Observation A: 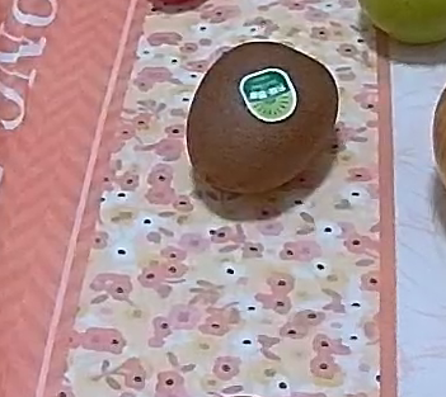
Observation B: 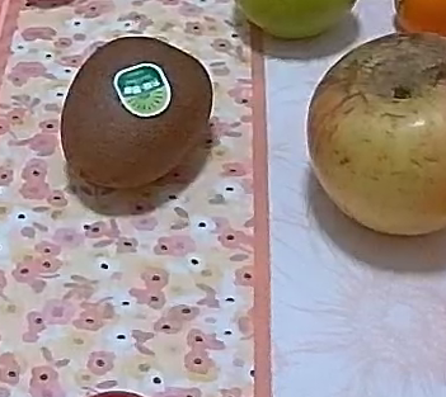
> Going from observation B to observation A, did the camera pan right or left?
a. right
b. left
b.
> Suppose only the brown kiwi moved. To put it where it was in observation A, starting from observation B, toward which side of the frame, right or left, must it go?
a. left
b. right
b.
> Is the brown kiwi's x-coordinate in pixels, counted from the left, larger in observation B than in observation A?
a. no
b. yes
a.
